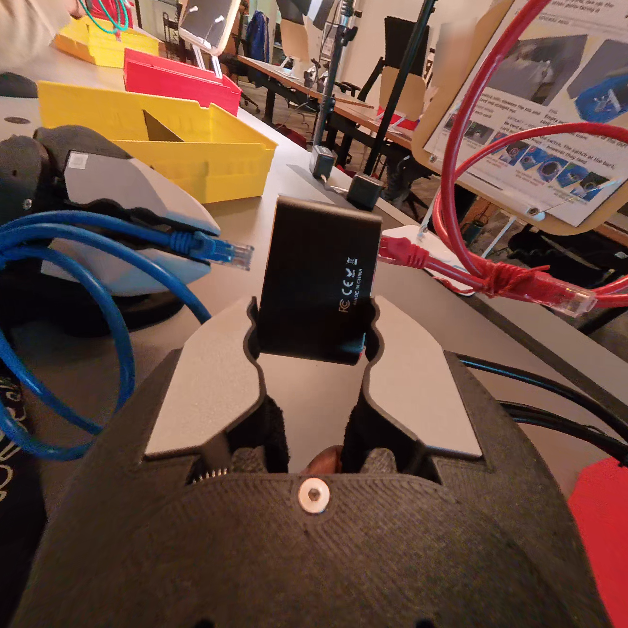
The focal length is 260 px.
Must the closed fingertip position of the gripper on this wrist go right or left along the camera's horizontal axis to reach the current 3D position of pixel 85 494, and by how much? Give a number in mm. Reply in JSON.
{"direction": "left", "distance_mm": 46}

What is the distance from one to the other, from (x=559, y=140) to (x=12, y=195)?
1.977 feet

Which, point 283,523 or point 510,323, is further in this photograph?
point 510,323

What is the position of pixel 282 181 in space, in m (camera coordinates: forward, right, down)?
(0.640, -0.077, -0.323)

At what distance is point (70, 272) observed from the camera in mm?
121

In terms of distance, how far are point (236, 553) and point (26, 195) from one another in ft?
0.64

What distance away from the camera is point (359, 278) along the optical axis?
4.87 inches

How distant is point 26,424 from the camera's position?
0.618 ft

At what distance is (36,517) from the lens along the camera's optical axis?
0.16 meters

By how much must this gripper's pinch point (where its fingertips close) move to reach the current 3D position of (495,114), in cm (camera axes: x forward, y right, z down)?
(28.1, 29.3, -31.4)

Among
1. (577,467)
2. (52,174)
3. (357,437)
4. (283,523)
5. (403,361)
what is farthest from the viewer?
(577,467)

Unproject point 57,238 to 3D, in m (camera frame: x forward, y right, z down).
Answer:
(0.132, -0.129, -0.038)

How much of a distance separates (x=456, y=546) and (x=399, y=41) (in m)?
2.25

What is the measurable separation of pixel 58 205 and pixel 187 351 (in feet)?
0.44

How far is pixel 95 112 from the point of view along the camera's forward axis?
431mm

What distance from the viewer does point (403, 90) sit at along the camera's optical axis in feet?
5.57

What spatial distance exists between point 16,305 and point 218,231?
24.6 cm

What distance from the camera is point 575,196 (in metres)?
0.38

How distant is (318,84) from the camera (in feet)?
6.99

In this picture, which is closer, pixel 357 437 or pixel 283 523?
pixel 283 523

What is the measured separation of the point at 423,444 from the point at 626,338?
3.29m

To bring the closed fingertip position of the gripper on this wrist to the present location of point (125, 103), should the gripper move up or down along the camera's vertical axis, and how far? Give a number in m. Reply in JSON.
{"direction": "up", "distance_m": 0.352}

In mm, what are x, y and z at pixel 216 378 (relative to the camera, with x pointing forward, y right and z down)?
(79, -29, 19)

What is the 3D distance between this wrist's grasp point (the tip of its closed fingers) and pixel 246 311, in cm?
4.5

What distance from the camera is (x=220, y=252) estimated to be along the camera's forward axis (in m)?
0.12

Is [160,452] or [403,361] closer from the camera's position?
[160,452]

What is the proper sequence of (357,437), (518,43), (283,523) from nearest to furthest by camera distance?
(283,523), (357,437), (518,43)
